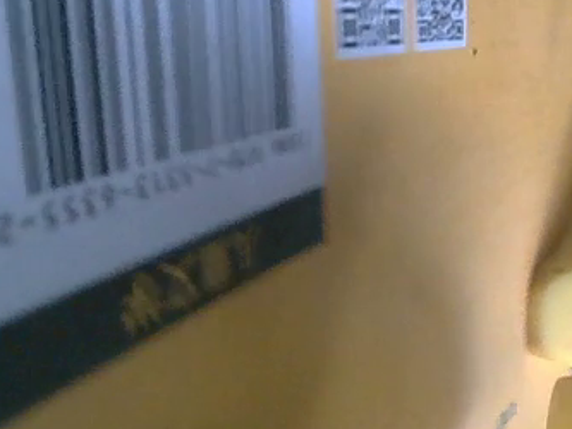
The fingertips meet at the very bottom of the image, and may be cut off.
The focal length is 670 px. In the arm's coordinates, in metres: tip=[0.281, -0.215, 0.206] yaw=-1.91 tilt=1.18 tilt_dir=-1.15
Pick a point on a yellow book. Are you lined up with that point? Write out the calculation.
Yellow book: at (404, 266)
Going straight down, the gripper lands at: (319, 408)
Gap right in the image ≈ -0.009 m (measured parallel to the ground, though from here the point appears right of the landing spot)
Gap up in the image ≈ 0.018 m
Image right, in the arm's axes = (cos(yaw), sin(yaw)) = (cos(-1.91), sin(-1.91)) = (-0.333, -0.943)
Image up, in the arm's axes = (-sin(yaw), cos(yaw)) = (0.943, -0.333)
Move = gap right * image right + gap up * image up = -0.009 * (-0.333, -0.943) + 0.018 * (0.943, -0.333) = (0.020, 0.002) m
New position = tip + move = (0.281, -0.215) + (0.020, 0.002) = (0.301, -0.213) m
Distance to move = sqrt(0.020^2 + 0.002^2) = 0.02010 m
Lined up (within 0.02 m)? 0.02010 >= 0.02, so no
